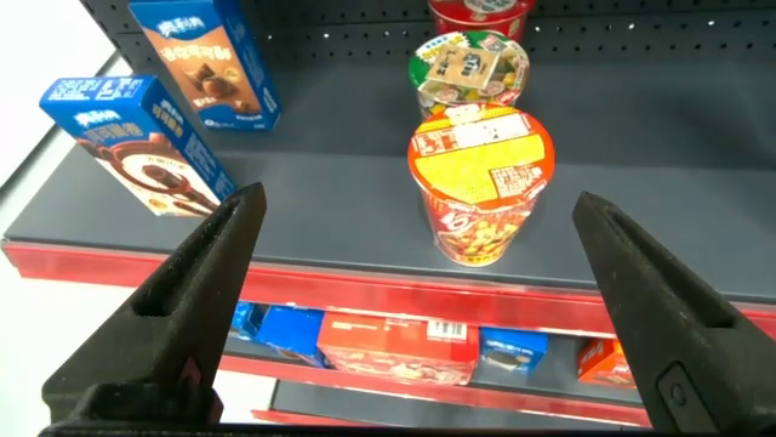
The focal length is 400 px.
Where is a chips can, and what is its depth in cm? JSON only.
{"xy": [480, 155], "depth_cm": 25.7}
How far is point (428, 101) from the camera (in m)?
0.309
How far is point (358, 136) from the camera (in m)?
0.437
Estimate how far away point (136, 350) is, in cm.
7.0
